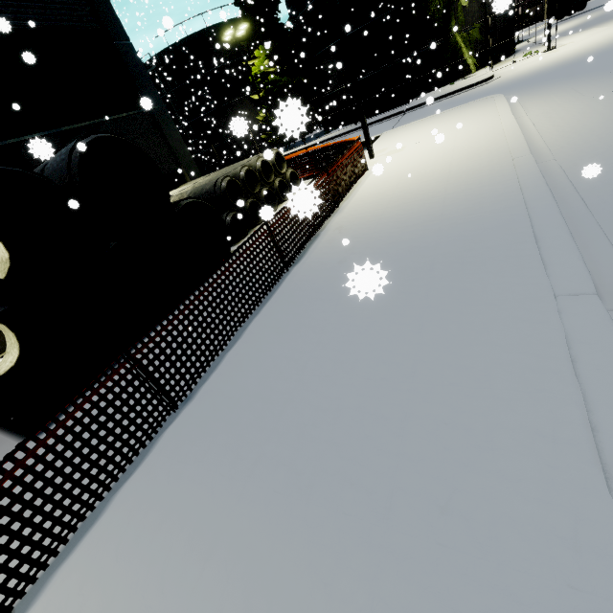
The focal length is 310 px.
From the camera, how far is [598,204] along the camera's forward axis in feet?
15.3

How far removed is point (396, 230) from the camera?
590 cm

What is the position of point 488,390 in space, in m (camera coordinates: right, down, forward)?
(1.55, 0.71, 2.61)

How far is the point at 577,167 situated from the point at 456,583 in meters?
7.34

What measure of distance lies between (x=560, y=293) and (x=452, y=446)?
6.80 ft

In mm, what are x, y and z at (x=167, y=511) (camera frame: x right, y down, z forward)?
(-1274, 1879, 2803)

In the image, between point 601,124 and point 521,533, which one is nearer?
point 521,533

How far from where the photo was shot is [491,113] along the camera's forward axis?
10852 millimetres

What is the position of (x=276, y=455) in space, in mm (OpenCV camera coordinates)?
(-281, 1385, 2850)

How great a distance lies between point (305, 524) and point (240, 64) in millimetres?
40463

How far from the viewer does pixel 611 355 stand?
7.99 feet

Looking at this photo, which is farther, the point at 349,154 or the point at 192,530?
the point at 349,154

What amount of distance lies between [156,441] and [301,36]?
35672 mm

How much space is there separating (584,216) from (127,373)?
20.9 feet

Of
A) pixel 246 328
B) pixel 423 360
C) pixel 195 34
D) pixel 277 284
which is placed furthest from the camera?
pixel 195 34

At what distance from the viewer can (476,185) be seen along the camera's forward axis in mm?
6246

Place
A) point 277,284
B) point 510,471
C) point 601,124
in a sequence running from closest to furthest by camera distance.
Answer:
point 510,471 → point 277,284 → point 601,124

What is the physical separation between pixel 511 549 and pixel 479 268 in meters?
3.10

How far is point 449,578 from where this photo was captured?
1782mm

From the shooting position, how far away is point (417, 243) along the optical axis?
202 inches

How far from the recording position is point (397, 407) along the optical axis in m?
2.80

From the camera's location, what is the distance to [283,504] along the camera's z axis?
8.13 ft

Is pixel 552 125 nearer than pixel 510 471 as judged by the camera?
No
